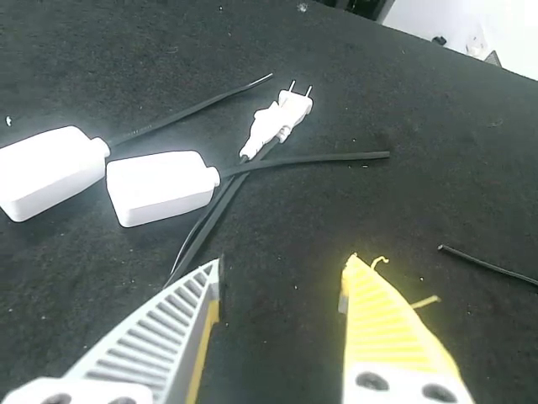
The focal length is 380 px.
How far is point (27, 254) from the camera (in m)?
0.175
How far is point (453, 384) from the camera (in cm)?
7.3
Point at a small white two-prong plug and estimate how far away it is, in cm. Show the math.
Pixel: (277, 118)
Edge pixels: (259, 110), (286, 138)
Span in the image = sqrt((286 - 259)^2 + (138 - 110)^2) = 39 px
Real span ≈ 2.6 cm
Distance from the camera = focal length * real span / span in the image = 380 * 2.6 / 39 = 25.3 cm
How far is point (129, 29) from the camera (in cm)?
27.9
